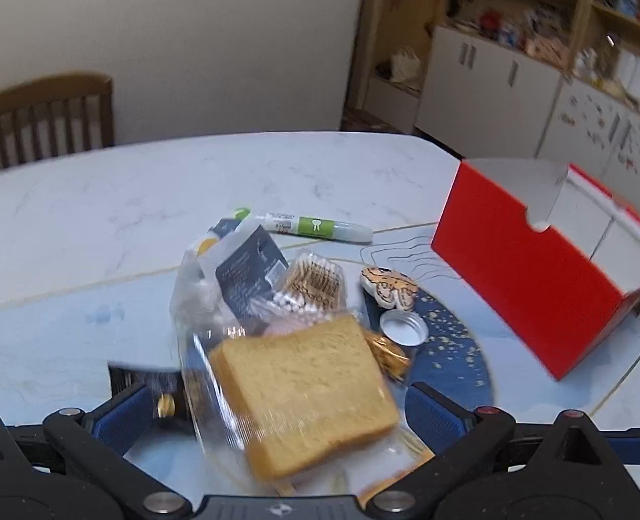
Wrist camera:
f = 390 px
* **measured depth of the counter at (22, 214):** 15 inches.
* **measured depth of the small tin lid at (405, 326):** 12 inches.
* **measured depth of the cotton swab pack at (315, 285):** 12 inches.
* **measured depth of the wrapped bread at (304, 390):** 8 inches.
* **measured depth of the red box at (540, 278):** 12 inches.
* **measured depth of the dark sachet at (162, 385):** 8 inches.
